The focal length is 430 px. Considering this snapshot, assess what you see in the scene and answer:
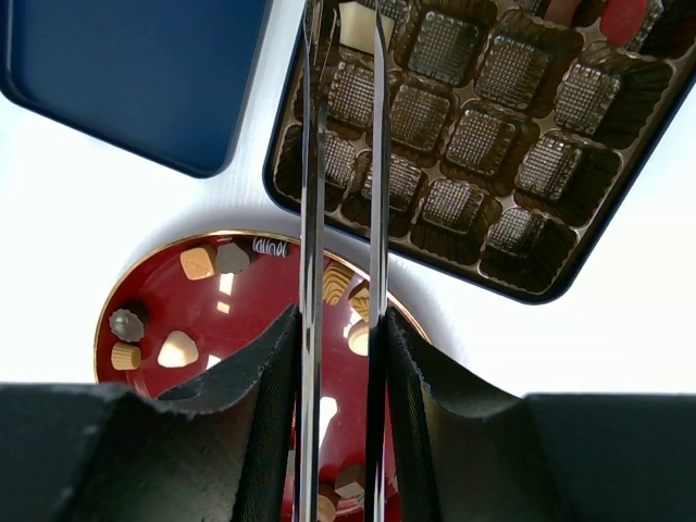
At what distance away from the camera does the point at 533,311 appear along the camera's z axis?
0.296 metres

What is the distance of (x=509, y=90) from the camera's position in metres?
0.250

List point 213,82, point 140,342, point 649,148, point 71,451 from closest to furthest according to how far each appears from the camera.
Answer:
1. point 71,451
2. point 649,148
3. point 213,82
4. point 140,342

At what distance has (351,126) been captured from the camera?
26.3 centimetres

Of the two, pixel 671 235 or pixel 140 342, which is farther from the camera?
pixel 140 342

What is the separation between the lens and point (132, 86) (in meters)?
0.296

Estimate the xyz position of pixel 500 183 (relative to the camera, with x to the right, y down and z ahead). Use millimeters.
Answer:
(91, -46, 255)

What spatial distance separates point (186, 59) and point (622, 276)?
0.323m

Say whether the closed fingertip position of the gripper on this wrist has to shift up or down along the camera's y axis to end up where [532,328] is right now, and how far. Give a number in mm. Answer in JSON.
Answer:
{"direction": "down", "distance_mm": 30}

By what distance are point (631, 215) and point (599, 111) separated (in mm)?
69

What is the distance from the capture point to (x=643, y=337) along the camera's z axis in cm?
28.7

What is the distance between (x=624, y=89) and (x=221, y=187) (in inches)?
10.24

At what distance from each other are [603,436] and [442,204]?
0.841ft

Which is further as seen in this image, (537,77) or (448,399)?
(537,77)

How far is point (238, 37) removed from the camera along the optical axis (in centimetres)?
27.1

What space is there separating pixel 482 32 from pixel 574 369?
235mm

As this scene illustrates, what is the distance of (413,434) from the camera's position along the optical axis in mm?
73

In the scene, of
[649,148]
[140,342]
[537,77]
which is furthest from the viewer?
[140,342]

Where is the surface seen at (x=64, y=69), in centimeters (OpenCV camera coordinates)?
(-20.4, -13.7, 30.2)

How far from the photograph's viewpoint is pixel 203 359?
1.186 ft

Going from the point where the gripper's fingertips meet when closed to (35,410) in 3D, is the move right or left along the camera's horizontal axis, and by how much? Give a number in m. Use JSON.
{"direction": "left", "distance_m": 0.022}

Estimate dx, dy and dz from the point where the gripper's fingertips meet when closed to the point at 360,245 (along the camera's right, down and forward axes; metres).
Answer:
(0.010, -0.029, 0.154)

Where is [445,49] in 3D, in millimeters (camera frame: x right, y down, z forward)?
(56, -124, 248)

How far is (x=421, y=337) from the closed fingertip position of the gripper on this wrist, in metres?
0.045

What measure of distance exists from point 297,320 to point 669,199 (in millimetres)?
254

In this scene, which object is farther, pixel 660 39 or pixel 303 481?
pixel 660 39

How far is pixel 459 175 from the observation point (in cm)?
25.9
